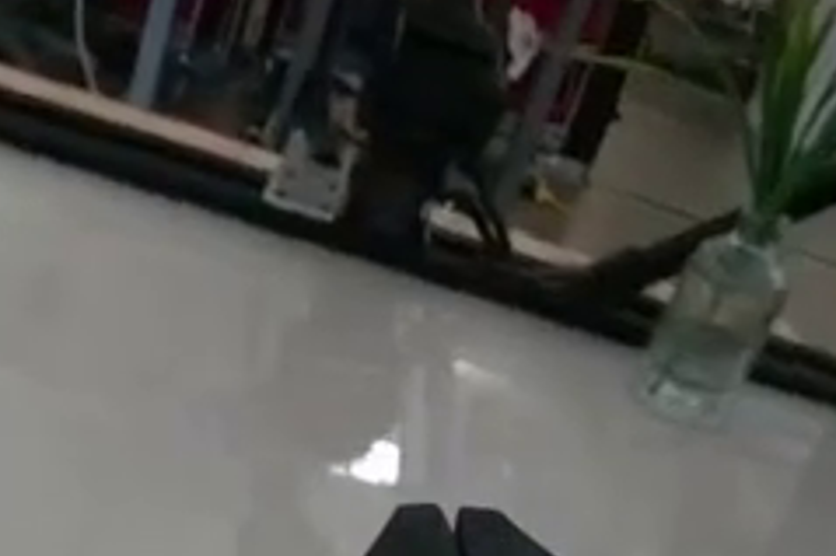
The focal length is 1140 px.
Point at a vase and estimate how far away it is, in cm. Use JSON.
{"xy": [725, 302], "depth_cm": 66.6}
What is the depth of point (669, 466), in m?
0.619
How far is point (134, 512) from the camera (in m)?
0.441
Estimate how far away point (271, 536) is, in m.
0.453
